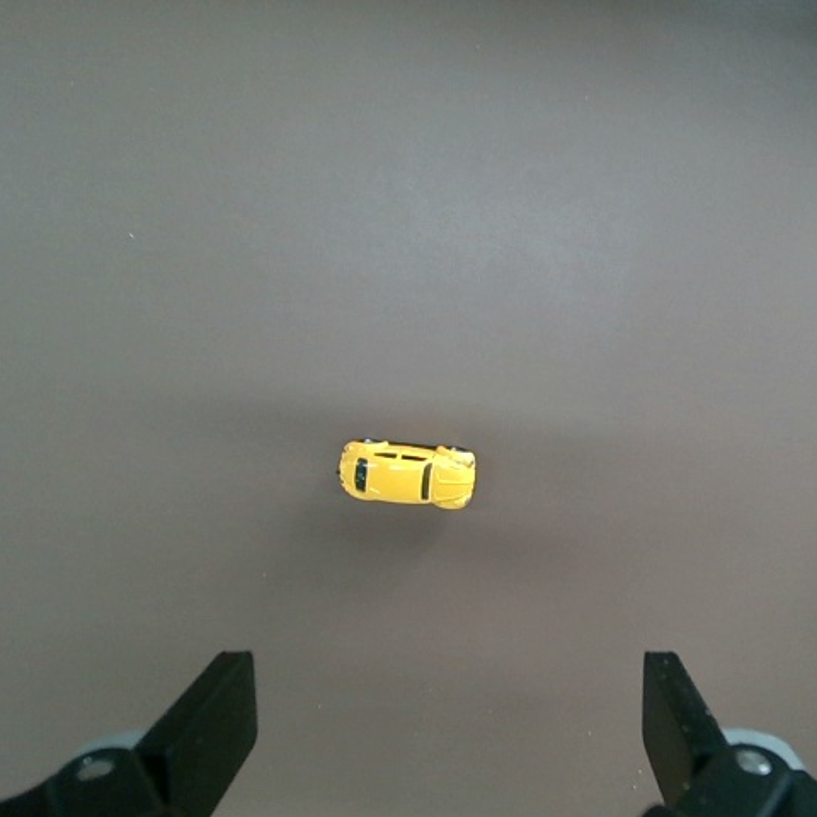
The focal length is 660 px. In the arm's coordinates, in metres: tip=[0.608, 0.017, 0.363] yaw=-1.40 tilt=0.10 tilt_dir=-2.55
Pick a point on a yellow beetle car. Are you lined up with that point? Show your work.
Yellow beetle car: pixel (378, 468)
Spot straight below the gripper: (460, 410)
Gap right in the image ≈ -0.061 m
Gap up in the image ≈ -0.036 m
Image right, in the arm's axes = (cos(yaw), sin(yaw)) = (cos(-1.40), sin(-1.40)) = (0.170, -0.985)
Image up, in the arm's axes = (-sin(yaw), cos(yaw)) = (0.985, 0.170)
Move = gap right × image right + gap up × image up = -0.061 × (0.170, -0.985) + (-0.036) × (0.985, 0.170) = (-0.046, 0.054) m
Goal = tip + move = (0.608, 0.017) + (-0.046, 0.054) = (0.562, 0.071) m
Length of the move = √((-0.046)² + 0.054²) = 0.071 m
Lined up (within 0.02 m)? 0.071 ≥ 0.02, so no
